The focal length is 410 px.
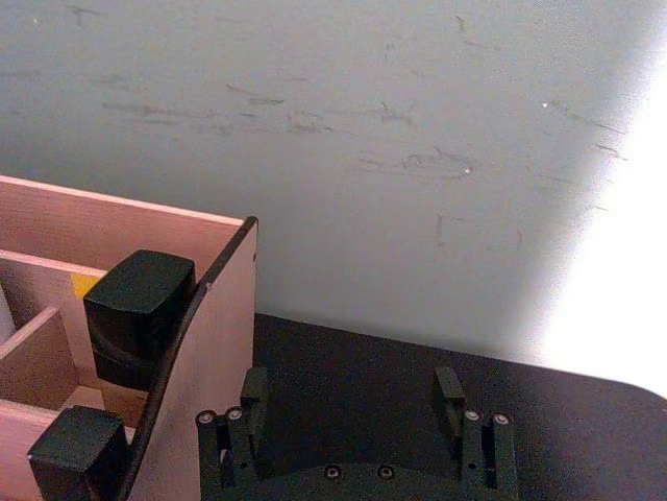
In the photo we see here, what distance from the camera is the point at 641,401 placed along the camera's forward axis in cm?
33.0

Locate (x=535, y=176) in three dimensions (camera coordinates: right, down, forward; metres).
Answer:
(0.145, -0.053, 0.290)

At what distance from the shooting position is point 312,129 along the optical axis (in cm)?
29.5

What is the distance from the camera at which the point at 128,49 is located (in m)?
0.282

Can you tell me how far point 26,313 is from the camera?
206 mm

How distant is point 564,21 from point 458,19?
6.2cm

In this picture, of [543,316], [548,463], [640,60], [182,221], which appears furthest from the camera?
[543,316]

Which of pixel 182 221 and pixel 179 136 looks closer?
pixel 182 221

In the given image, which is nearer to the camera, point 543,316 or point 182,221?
point 182,221

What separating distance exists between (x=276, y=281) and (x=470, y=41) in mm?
235

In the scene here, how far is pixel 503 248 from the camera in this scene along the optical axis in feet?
1.055

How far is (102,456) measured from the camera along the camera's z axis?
12.2cm

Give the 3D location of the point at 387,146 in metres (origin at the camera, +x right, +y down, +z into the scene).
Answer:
(0.040, -0.074, 0.293)

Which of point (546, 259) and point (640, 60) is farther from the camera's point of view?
point (546, 259)

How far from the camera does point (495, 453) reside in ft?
0.399

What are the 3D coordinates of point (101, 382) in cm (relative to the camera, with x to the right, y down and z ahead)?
(-9.1, 5.2, 16.2)

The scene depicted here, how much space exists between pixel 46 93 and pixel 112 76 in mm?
58

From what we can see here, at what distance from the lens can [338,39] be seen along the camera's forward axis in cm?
26.3

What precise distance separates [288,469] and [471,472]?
165mm

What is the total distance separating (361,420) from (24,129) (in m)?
0.343

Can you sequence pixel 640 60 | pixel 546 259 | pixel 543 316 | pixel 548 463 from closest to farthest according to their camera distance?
pixel 640 60, pixel 548 463, pixel 546 259, pixel 543 316

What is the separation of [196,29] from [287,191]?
125 mm

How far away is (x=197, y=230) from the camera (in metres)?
0.228
